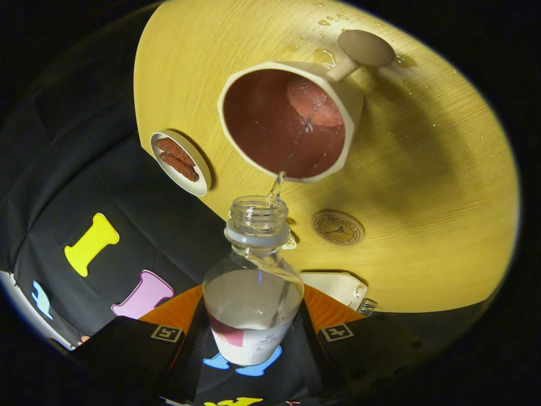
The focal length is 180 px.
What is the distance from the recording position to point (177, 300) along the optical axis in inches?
3.57

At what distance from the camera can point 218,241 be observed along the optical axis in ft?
2.069

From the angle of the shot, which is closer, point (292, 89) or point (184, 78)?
point (292, 89)

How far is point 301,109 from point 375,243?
0.866ft

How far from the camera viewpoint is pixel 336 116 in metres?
0.155

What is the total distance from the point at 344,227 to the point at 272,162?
0.716ft

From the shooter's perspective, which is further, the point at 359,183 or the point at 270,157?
the point at 359,183

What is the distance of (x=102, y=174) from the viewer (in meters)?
0.557

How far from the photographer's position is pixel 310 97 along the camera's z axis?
5.93 inches

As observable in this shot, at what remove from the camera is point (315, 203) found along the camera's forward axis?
286mm

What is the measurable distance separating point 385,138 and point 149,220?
71.7cm

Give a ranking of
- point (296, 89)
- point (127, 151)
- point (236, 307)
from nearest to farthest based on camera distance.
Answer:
point (236, 307) < point (296, 89) < point (127, 151)

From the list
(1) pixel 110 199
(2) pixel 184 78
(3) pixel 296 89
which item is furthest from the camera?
(1) pixel 110 199

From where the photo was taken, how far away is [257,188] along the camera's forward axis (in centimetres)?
34.6

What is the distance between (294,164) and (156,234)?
630 millimetres

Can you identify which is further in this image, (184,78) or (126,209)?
(126,209)

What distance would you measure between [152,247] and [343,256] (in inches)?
23.79

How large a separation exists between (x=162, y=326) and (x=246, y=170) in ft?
0.969

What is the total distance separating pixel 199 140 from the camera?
31.8cm

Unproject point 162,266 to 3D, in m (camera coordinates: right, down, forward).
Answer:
(-0.374, 0.253, 0.529)

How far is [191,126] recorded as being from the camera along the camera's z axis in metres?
0.293

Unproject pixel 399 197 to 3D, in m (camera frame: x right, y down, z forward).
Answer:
(0.164, -0.010, 0.193)

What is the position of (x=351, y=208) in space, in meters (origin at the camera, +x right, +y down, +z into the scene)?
(0.119, 0.008, 0.251)
